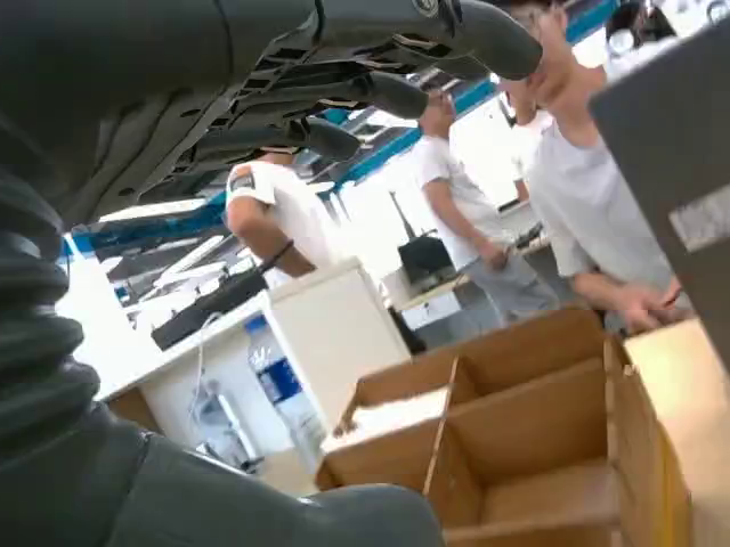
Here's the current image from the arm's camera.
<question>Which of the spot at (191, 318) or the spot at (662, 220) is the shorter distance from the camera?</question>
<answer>the spot at (662, 220)</answer>
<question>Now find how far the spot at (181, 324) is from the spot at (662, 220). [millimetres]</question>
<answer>636mm</answer>
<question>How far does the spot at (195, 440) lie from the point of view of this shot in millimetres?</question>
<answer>1030mm</answer>
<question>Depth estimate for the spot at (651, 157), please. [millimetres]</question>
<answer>331mm</answer>
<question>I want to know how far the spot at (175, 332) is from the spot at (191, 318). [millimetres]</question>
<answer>38mm</answer>
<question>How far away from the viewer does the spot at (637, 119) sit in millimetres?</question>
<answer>326mm</answer>
